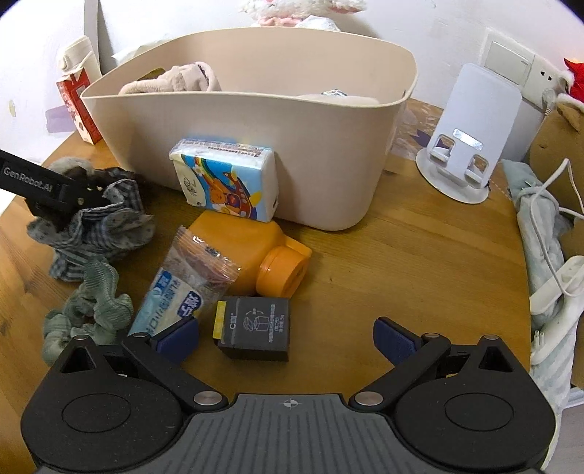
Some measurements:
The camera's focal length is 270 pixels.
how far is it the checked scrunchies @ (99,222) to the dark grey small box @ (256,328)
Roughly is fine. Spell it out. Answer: thirteen centimetres
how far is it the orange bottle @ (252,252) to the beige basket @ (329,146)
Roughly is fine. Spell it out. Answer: eight centimetres
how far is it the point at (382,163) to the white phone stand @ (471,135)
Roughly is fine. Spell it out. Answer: twelve centimetres
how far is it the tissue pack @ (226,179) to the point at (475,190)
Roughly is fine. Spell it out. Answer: twenty-six centimetres
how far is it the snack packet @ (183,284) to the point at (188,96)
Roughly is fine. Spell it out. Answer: eleven centimetres
